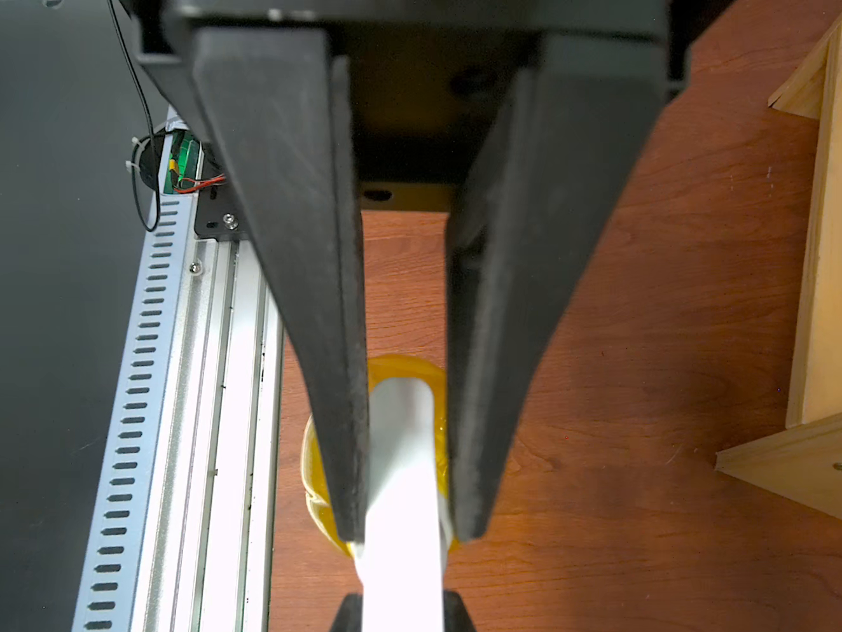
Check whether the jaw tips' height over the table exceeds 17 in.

nope

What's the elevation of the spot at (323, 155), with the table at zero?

10.8 in

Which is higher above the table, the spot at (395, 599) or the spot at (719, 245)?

the spot at (395, 599)

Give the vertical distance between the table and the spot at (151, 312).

0.0 in

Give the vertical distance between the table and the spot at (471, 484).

9.2 in

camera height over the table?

12.6 in

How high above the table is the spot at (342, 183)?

10.7 in

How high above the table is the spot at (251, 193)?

10.7 in

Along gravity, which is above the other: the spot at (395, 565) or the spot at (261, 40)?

the spot at (261, 40)

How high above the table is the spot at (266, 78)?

11.1 in

